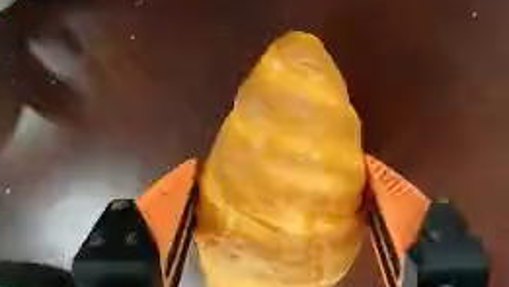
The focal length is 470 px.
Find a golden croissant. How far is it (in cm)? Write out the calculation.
Position in the image: (285, 164)
Edge pixels: (199, 188), (361, 195)
Span in pixels = √((361 - 199)² + (195 - 188)²) = 162 px
Physical span ≈ 5.9 cm
Depth = focal length · physical span / span in pixels = 470 · 5.9 / 162 = 17.1 cm
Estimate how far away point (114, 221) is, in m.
0.137
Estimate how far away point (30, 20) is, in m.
0.288
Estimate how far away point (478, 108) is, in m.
0.234
